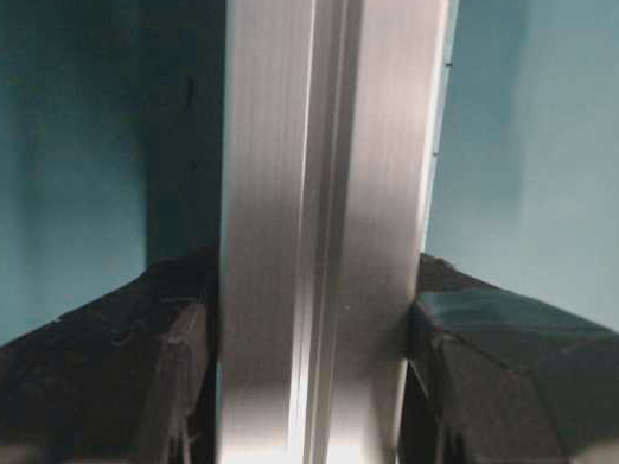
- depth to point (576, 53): 15 centimeters
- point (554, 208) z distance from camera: 16 centimeters
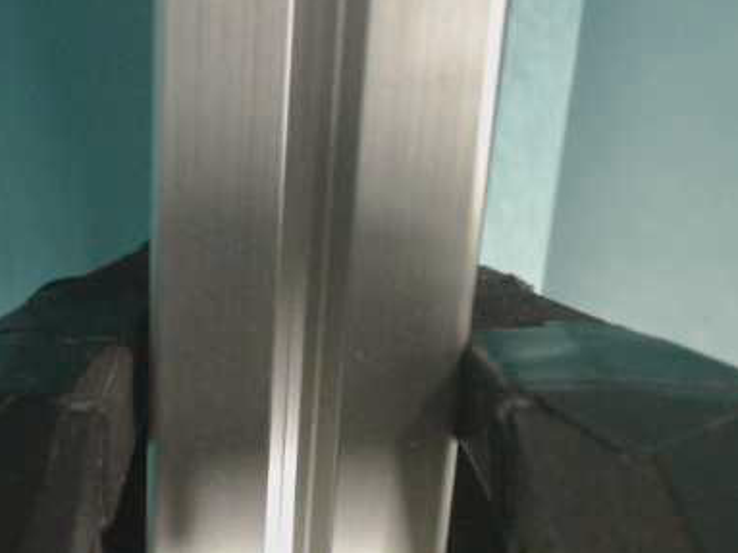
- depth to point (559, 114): 20 centimeters
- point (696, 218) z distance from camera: 20 centimeters
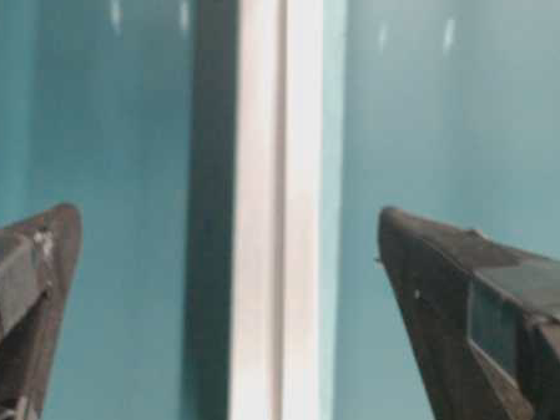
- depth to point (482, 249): 12 centimeters
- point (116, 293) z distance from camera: 32 centimeters
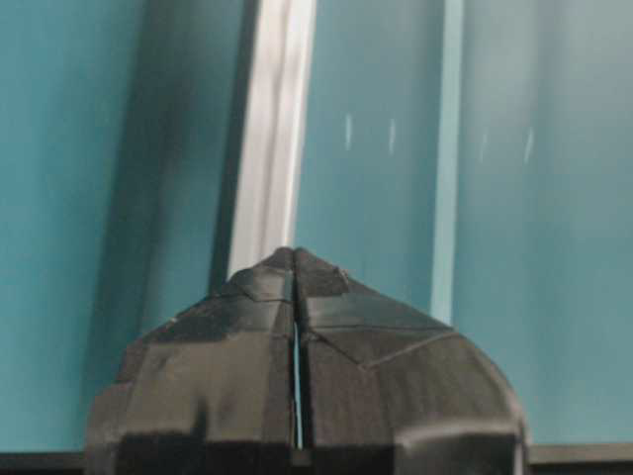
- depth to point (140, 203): 40 centimeters
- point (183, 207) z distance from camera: 40 centimeters
